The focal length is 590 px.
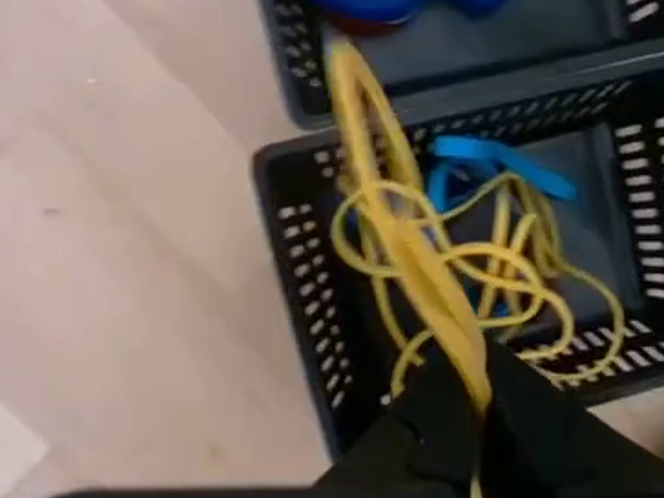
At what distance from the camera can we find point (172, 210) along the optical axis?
25.2cm

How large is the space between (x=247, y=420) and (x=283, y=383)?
2.2cm

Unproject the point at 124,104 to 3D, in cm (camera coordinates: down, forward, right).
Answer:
(-5.7, 25.0, -8.1)

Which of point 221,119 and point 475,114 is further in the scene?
point 221,119

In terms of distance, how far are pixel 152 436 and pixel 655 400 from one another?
0.732 feet

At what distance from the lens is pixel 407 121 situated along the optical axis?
193 mm

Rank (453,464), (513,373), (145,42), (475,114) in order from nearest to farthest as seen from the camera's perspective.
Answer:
(453,464)
(513,373)
(475,114)
(145,42)

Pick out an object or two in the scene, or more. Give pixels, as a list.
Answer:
- yellow rubber band (383, 194)

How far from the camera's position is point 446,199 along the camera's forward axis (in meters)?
0.22

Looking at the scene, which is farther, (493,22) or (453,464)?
(493,22)

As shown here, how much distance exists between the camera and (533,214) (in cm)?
22.9

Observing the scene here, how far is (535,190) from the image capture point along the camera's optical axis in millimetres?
234

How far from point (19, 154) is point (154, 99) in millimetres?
56

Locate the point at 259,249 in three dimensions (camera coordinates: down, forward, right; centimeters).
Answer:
(0.0, 25.2, -2.9)

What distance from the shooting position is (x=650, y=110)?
21.2 cm

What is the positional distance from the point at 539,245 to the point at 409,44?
98 millimetres

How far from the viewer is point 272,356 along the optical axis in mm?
256

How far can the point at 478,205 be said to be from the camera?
0.23 m
